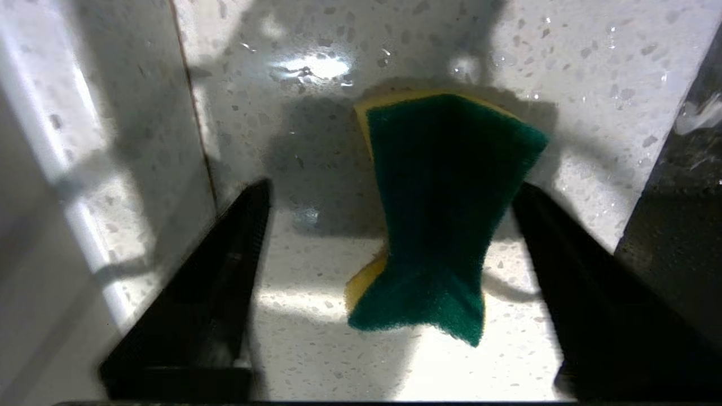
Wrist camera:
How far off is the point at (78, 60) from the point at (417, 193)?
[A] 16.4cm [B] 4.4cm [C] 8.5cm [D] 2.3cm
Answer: [C]
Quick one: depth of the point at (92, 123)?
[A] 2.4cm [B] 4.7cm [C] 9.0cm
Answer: [C]
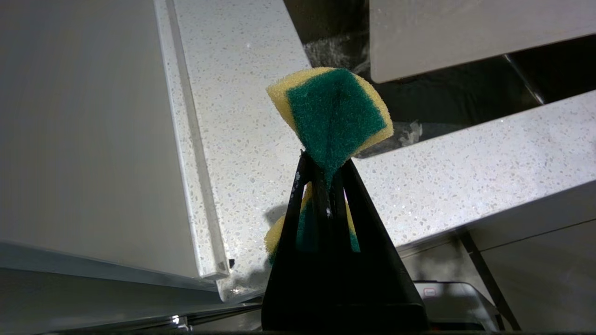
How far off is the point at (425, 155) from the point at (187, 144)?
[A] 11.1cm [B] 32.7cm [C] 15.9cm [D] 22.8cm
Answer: [D]
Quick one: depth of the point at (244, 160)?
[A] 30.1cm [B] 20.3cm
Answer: [A]
